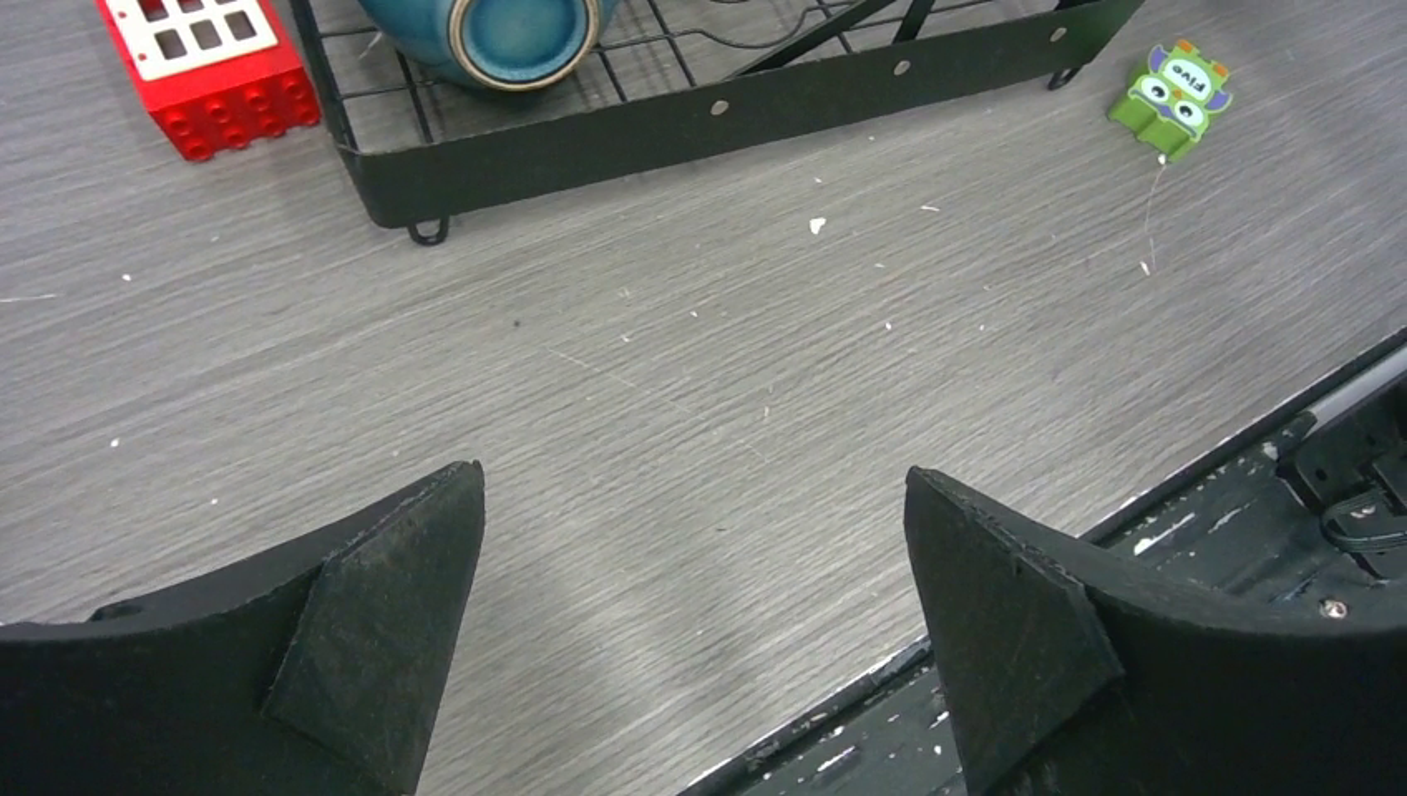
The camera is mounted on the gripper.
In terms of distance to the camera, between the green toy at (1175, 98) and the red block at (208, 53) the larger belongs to the green toy.
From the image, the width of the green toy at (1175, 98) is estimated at 2.0 inches.
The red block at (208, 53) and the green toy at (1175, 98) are 19.5 inches apart.
